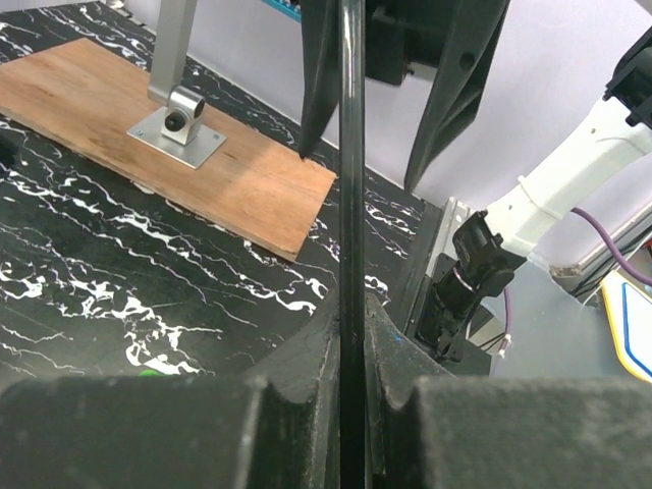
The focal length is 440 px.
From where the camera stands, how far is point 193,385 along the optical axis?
0.034m

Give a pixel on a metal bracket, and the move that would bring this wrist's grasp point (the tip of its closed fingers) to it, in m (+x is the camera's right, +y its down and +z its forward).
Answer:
[178,114], offset (-0.198, -0.187, 0.435)

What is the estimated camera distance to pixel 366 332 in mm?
102

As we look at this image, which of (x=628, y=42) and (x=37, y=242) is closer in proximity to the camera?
(x=37, y=242)

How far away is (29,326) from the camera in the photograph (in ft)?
1.282

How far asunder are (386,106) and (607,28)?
36.2 centimetres

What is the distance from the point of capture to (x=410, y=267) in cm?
66.7

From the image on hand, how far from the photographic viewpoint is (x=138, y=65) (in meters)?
0.735

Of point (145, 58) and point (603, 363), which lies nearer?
point (603, 363)

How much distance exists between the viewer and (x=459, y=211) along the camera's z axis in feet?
2.758

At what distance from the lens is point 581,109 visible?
0.693 m

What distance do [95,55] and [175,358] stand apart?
0.513 m

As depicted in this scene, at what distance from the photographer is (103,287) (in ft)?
1.453

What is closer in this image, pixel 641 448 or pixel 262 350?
pixel 641 448

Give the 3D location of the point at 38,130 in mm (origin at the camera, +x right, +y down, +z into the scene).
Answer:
(-339, -134, 545)

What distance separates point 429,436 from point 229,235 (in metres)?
0.543

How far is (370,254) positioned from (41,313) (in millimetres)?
402

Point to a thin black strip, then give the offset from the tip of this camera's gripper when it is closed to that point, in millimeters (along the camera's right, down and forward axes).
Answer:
(350,183), offset (-3, -33, -46)

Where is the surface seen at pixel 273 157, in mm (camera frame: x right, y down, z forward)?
(-80, -135, 694)
